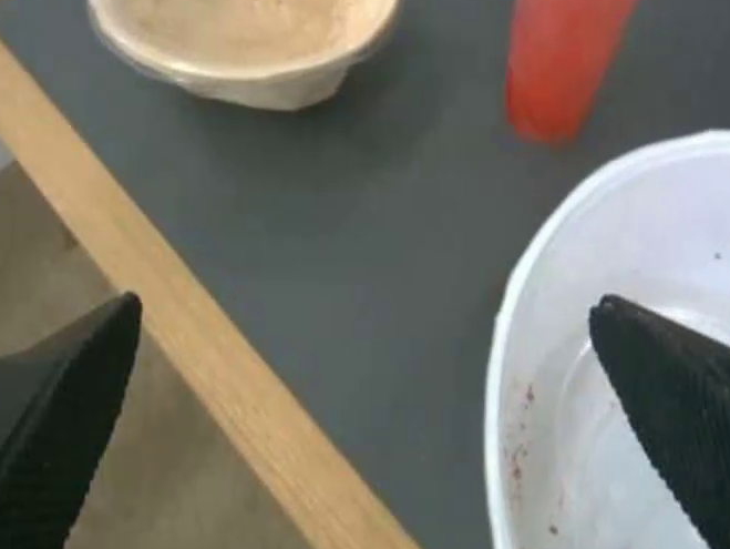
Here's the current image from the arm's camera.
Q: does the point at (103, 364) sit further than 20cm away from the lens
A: no
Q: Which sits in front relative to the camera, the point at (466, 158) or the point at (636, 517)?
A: the point at (636, 517)
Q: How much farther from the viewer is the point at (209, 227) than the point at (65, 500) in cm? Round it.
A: 26cm
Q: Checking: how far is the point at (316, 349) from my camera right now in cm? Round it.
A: 32cm
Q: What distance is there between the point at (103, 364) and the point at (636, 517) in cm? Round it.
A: 27cm
